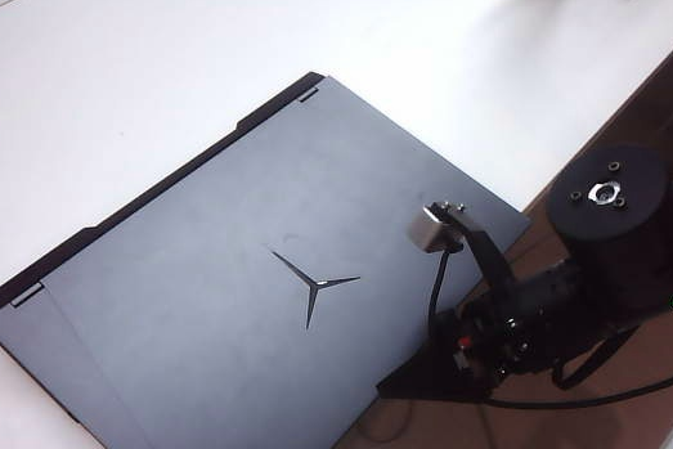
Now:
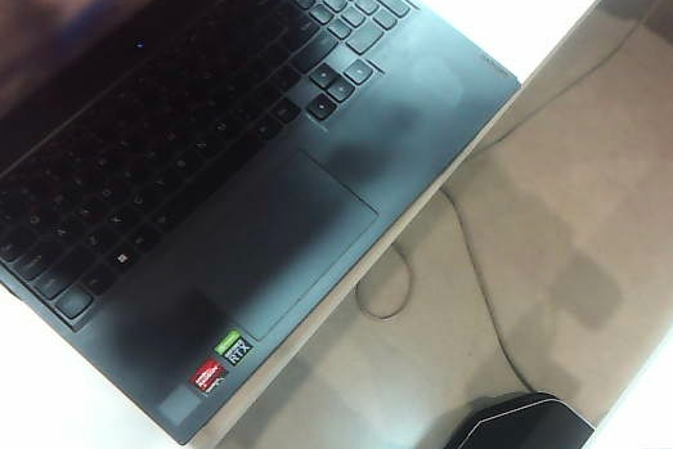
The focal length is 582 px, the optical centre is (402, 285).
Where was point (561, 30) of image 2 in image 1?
[547, 183]
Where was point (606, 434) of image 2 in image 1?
out of view
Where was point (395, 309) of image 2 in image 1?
[393, 434]
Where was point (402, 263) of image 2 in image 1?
hidden
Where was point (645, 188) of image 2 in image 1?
hidden
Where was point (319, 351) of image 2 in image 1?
out of view
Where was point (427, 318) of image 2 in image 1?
[427, 445]
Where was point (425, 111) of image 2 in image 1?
hidden
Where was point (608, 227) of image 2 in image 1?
hidden
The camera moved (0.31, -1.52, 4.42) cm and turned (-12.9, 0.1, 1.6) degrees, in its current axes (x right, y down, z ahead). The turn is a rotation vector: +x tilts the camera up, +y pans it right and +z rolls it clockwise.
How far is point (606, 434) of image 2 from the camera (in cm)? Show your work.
Same point in image 1: out of view, so can't triangulate
Estimated depth ≈ 41.0 cm
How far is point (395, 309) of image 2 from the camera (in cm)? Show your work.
Same point in image 1: (393, 434)
Lens distortion: small
Corrected for the turn = (393, 434) rotated by (12.9, -0.1, -1.6) degrees = (395, 300)
Parallax in y = 300 - 309 = -9 px, too small to triangulate
Estimated depth ≈ 118.9 cm
